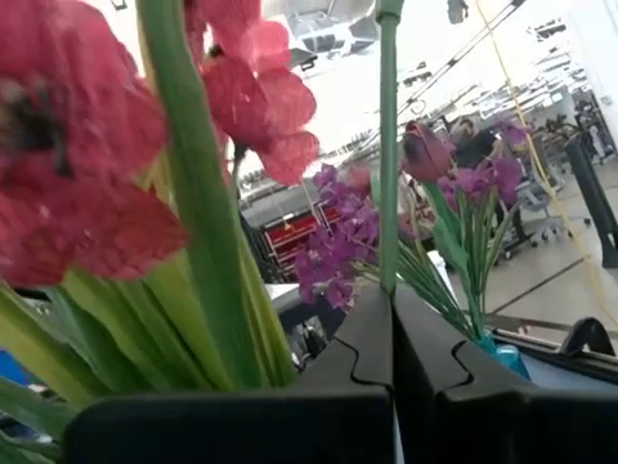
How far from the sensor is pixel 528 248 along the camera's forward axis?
4.15 m

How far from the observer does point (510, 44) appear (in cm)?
386.9

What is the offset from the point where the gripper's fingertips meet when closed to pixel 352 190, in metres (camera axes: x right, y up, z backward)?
(0.024, 0.062, -0.324)

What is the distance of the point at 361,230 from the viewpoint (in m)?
0.39

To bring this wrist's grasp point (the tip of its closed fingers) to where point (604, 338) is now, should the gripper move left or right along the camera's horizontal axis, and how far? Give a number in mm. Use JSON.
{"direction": "right", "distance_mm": 334}

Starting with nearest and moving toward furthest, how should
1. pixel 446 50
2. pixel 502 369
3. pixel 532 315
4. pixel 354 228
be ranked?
pixel 502 369
pixel 354 228
pixel 532 315
pixel 446 50

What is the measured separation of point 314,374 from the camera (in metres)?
0.06

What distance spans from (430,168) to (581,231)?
13.733 feet

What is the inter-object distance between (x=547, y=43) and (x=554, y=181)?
133.5 centimetres

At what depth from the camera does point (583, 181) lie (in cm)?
303.8

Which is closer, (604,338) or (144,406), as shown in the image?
(144,406)

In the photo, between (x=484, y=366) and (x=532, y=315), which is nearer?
(x=484, y=366)

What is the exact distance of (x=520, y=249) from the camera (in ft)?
13.78

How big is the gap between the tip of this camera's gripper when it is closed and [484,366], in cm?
4.6

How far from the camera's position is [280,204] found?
4.03 metres

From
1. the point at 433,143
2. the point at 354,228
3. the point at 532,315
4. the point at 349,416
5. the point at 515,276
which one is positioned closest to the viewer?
the point at 349,416

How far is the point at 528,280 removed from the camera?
3.40 metres

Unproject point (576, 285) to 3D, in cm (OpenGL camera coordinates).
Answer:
(198.3, -39.7, -288.0)

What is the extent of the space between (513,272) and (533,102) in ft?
5.63

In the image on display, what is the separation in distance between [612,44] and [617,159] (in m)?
1.08

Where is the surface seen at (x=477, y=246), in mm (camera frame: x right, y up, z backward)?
(149, -13, -354)

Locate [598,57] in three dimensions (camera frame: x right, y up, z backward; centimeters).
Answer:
(271.4, 164.4, -361.6)

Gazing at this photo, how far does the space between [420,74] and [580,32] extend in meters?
1.52

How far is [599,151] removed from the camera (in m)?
3.84

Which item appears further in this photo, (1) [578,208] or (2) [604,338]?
(1) [578,208]

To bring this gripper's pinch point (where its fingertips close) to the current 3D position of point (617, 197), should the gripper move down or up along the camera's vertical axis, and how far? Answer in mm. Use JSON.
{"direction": "up", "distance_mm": 371}

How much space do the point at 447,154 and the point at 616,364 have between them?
0.31m
